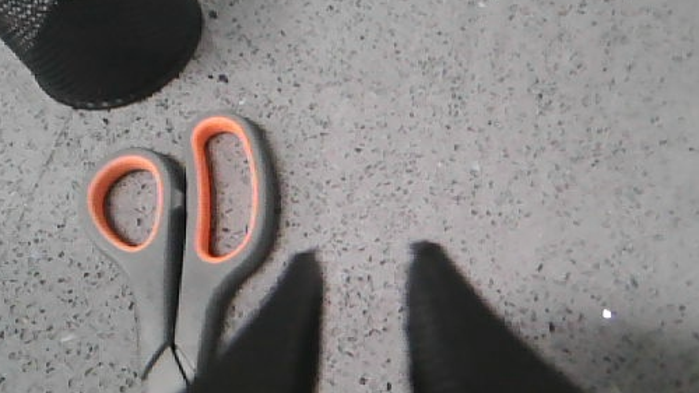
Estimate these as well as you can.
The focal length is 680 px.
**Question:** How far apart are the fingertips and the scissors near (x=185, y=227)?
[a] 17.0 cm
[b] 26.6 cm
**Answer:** a

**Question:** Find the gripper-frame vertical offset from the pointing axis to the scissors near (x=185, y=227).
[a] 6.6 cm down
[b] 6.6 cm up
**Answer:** a

